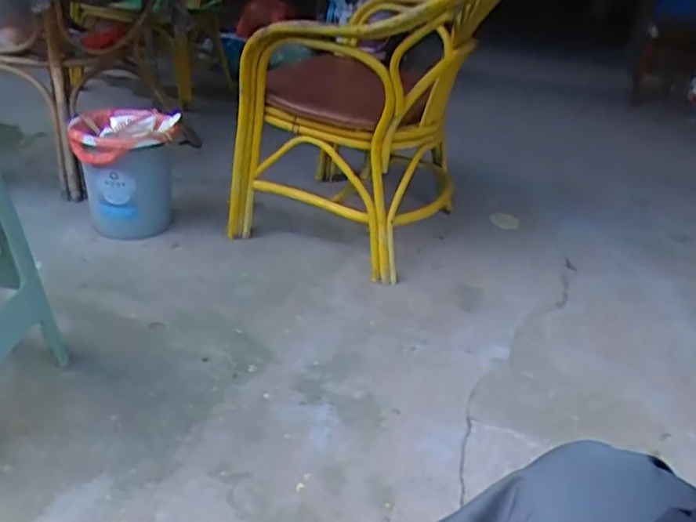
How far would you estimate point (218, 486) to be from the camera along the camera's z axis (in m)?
0.974

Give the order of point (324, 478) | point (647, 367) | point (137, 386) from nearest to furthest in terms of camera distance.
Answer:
point (324, 478) < point (137, 386) < point (647, 367)

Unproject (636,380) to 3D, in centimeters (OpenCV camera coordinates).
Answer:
(57.6, 23.9, 125.8)

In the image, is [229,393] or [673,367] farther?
[673,367]

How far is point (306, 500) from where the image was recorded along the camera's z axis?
3.118ft

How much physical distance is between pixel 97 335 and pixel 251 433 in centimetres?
49.2

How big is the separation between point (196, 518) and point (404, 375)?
495mm

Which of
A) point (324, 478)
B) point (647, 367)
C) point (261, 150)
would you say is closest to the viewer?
point (324, 478)

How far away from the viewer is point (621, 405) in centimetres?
119.3

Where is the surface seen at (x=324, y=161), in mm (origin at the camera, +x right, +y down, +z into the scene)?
(-80, -336, 2118)

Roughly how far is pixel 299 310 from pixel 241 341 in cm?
20.2

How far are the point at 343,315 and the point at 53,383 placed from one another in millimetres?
614

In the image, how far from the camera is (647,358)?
4.450ft

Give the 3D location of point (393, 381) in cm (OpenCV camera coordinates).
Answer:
(8.8, 23.5, 123.2)

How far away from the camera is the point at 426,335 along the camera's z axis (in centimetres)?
135.3

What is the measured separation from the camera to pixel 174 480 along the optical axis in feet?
3.244

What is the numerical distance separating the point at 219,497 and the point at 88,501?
0.190 m

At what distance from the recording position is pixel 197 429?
3.535 feet

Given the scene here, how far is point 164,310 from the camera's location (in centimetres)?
143.5

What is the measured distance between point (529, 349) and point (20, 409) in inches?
38.65

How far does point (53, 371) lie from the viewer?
3.935 feet

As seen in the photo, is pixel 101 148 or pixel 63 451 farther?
pixel 101 148

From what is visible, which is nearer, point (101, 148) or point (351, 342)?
point (351, 342)
